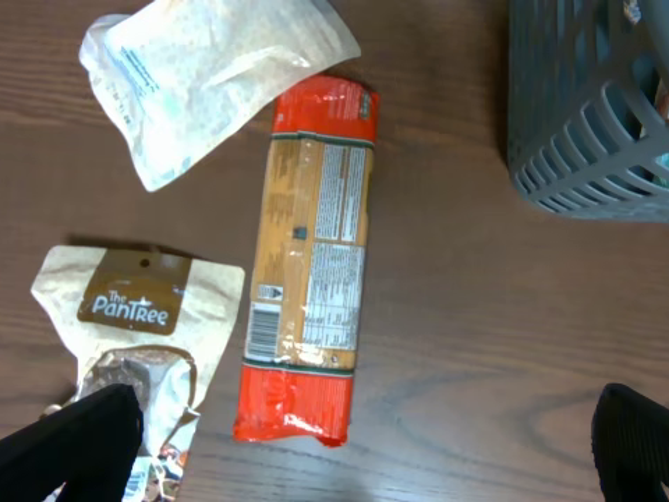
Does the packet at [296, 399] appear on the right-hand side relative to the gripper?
no
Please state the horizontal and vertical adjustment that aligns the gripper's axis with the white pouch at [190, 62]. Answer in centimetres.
12.9 centimetres to the left / 5.0 centimetres up
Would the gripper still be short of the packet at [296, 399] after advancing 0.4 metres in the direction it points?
no
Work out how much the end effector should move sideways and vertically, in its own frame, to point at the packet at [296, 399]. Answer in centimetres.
4.2 centimetres to the left / 17.8 centimetres down
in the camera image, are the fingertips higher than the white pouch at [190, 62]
no
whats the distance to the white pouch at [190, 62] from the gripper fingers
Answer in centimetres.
34.3 centimetres
